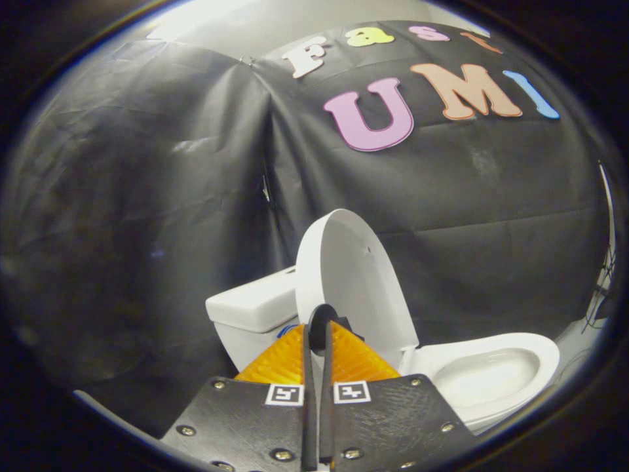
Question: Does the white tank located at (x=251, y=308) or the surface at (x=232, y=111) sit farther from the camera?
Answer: The surface at (x=232, y=111).

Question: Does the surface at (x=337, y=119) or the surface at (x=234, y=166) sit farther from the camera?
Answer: The surface at (x=337, y=119).

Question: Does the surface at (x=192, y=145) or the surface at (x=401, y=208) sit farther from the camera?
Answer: The surface at (x=401, y=208).

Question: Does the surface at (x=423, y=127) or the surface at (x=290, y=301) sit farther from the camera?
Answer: The surface at (x=423, y=127).

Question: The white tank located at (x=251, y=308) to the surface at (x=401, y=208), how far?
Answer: 59.5 cm.

